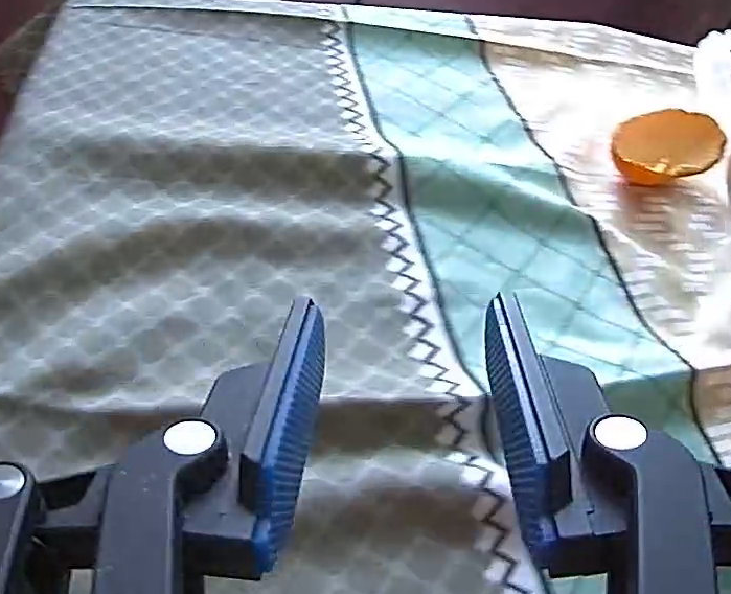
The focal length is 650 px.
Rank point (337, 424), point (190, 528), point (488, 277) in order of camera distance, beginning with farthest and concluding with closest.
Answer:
point (488, 277) → point (337, 424) → point (190, 528)

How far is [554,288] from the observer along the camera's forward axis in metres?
0.25

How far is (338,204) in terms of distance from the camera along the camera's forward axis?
254mm

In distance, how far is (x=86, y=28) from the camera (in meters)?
0.30

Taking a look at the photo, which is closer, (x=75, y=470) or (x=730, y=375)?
(x=75, y=470)

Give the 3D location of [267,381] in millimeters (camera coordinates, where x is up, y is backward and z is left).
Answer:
(-13, -99, 15)

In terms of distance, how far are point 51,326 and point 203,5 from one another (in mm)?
232

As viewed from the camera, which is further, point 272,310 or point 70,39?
point 70,39

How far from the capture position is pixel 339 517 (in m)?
0.17

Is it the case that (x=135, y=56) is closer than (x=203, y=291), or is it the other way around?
(x=203, y=291)

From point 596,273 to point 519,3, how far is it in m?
0.79

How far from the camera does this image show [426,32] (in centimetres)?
36.3

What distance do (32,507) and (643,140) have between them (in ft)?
1.01

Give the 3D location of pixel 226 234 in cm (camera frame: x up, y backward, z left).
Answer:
(2.1, -22.9, 5.0)

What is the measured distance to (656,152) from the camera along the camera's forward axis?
0.30 metres

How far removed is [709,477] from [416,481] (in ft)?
0.36

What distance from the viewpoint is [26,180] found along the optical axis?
22.0 centimetres

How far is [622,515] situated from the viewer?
74mm

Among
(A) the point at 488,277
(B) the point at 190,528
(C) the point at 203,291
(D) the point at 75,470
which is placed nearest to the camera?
(B) the point at 190,528

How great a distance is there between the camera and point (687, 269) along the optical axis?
0.892ft

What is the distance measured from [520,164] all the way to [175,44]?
0.610 feet

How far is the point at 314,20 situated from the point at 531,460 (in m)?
0.32

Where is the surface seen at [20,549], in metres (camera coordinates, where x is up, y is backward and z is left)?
(-0.032, -0.064, 0.040)
